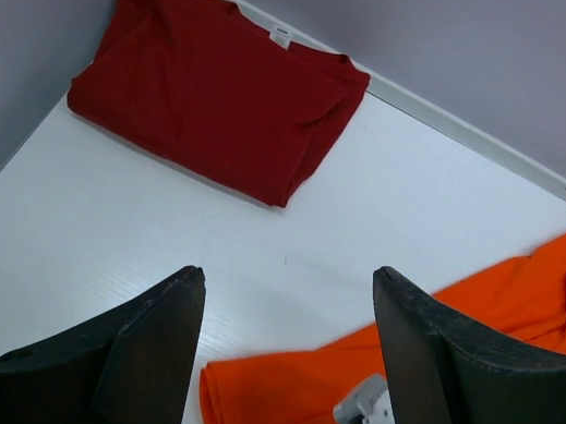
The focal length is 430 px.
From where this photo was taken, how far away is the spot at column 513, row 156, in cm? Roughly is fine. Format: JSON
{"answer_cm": 55}
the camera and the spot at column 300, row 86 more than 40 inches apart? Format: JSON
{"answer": false}
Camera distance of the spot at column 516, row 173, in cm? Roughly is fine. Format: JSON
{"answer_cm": 54}
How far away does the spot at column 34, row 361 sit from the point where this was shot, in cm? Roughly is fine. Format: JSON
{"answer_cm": 7}
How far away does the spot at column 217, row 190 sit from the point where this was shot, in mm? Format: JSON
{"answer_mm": 451}
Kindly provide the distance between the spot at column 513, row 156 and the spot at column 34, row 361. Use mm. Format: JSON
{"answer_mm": 595}
